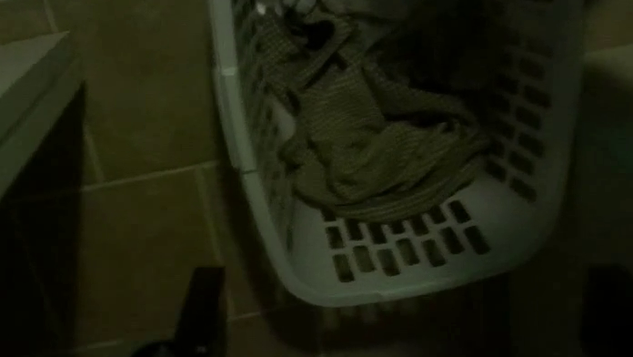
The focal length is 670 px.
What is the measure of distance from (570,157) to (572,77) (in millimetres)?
106

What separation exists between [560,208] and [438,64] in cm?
26.6

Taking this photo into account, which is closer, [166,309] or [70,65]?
[70,65]

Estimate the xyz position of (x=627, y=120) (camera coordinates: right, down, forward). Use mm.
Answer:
(393, -72, 871)

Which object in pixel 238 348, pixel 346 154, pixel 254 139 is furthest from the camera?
pixel 238 348

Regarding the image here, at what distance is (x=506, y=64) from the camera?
96.8cm

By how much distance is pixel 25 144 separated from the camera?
0.67 metres

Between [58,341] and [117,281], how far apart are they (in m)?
0.17

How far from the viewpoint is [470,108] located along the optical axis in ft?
3.34

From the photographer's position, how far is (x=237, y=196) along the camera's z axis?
3.661 feet

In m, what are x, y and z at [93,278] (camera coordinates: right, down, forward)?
(-0.390, 0.174, 1.139)

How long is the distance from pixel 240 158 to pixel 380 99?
0.28 meters

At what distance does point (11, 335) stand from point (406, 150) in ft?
2.52

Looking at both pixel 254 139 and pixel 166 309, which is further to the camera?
pixel 166 309

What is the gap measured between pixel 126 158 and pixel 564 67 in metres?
0.65

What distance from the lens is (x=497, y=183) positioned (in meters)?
1.03

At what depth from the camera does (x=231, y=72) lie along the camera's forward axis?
77.8 centimetres

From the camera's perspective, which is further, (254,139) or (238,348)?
(238,348)

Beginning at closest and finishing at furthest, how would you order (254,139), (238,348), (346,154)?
(254,139)
(346,154)
(238,348)

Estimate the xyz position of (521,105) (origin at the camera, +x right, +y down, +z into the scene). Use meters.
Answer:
(0.286, -0.102, 0.958)

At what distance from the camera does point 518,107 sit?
96.5 cm

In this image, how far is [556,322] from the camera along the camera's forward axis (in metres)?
1.09

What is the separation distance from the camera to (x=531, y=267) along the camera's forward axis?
44.62 inches
